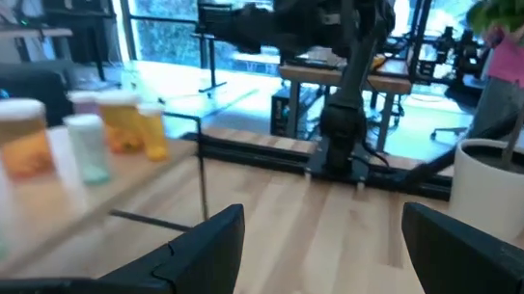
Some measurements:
Operator: Which border of the frame, right or left, lies furthest from the white cap near (110, 97)?
Robot: right
Operator: Which half of the photo could you skip when looking for the white cap near (110, 97), left or right?
Robot: right
Operator: In a left-to-right scan of the image, is the white pot near (498, 197) met before or after the midpoint?
Robot: after
